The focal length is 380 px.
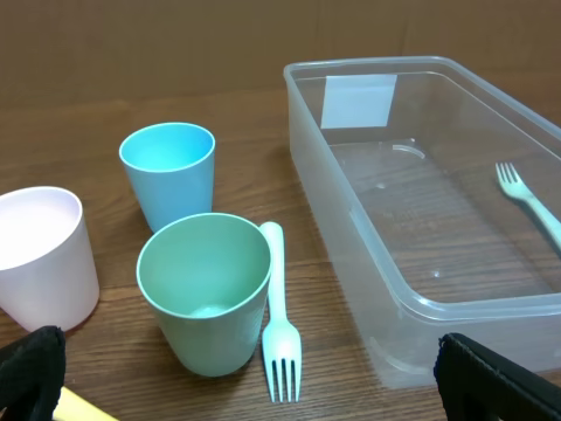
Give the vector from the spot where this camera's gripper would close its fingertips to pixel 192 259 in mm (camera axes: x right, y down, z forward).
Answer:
(-51, -2, 152)

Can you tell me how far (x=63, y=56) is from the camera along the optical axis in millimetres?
508

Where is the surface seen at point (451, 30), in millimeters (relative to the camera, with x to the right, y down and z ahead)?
(271, -286, 621)

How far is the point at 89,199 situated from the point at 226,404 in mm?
254

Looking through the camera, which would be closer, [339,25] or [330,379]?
[330,379]

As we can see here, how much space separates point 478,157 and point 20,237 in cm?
40.8

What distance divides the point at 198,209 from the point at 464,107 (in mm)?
298

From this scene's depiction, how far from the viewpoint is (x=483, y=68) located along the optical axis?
677mm

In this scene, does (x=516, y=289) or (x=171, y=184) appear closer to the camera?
(x=171, y=184)

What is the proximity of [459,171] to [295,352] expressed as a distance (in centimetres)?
27.7

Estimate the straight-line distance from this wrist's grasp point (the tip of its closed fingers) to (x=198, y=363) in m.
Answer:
0.14

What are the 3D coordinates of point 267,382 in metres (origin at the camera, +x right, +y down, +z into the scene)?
(-0.009, 0.110, 0.240)

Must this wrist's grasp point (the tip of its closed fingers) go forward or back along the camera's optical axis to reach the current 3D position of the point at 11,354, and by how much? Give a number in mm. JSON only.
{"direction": "back", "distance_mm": 22}

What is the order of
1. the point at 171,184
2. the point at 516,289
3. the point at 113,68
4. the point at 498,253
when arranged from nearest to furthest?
the point at 171,184 < the point at 516,289 < the point at 498,253 < the point at 113,68

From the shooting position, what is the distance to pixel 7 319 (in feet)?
0.86

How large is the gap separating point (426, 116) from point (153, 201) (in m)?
0.34

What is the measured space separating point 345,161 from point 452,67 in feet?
0.49

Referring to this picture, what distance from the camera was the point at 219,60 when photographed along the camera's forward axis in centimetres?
56.2

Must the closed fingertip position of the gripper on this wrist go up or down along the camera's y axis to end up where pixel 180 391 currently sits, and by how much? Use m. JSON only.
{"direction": "down", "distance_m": 0.079}

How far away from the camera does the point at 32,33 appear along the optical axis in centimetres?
48.2

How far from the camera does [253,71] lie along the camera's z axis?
1.922 ft

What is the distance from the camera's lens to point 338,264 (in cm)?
30.2

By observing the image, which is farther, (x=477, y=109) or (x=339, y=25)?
(x=339, y=25)

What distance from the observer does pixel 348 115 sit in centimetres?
44.5

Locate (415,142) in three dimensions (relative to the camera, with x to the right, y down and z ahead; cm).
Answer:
(16.5, -8.4, 47.8)

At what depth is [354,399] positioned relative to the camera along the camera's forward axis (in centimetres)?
23.5

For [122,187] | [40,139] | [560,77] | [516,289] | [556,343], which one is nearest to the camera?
[556,343]
